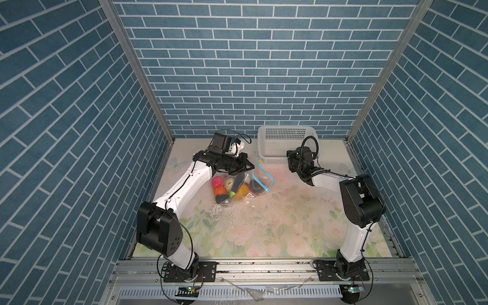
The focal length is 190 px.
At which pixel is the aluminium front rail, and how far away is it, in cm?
(125, 272), 76.1 cm
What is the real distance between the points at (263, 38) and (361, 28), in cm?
41.1
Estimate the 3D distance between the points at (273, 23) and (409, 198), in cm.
93.1
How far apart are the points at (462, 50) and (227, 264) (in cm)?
112.4
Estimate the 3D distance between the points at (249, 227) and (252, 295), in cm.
25.2
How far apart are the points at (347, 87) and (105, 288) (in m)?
1.399
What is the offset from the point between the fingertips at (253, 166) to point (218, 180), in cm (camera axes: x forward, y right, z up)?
15.0, -17.9, -7.9
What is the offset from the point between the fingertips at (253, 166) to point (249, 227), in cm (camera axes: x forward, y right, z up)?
6.3, -1.9, -28.7
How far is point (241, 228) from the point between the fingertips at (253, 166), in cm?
30.1
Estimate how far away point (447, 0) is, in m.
0.650
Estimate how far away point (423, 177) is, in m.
0.728
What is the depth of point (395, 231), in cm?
88.7
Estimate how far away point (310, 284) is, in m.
0.729
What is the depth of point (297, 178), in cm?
104.6
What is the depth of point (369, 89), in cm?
100.9
